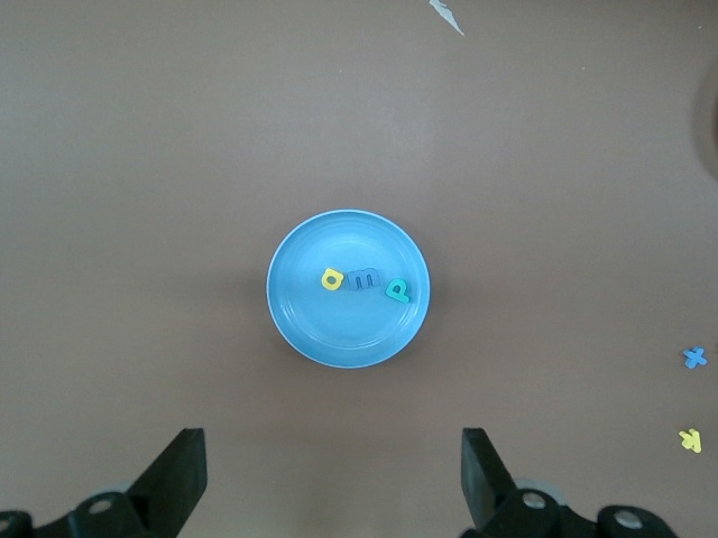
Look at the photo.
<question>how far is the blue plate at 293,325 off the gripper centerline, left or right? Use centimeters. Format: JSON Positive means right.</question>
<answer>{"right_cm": -8}</answer>
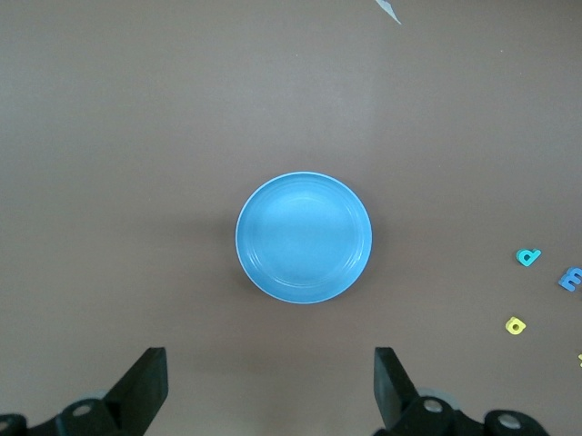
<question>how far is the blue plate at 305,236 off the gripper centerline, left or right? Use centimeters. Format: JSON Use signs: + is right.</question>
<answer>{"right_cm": 3}</answer>
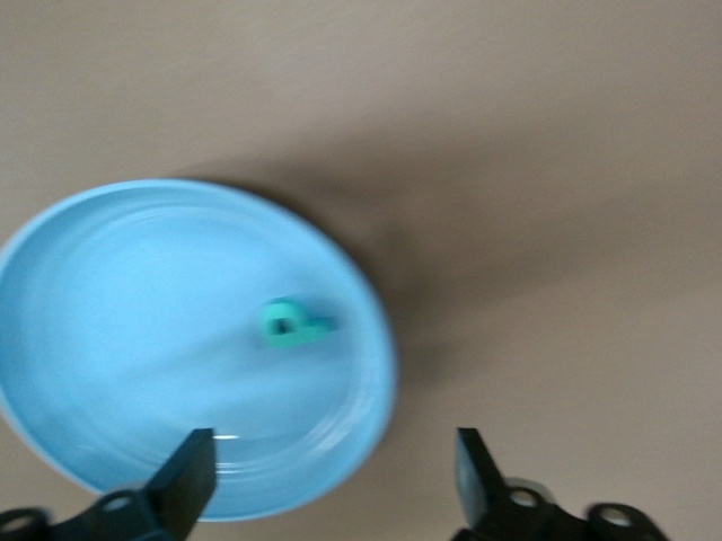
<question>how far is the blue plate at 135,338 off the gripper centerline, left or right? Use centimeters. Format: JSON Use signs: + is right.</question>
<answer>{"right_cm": -11}</answer>
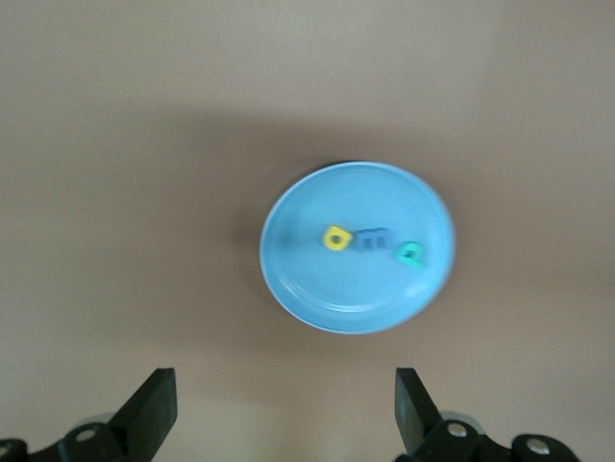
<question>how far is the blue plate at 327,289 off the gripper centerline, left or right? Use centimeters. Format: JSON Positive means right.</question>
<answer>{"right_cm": 3}</answer>
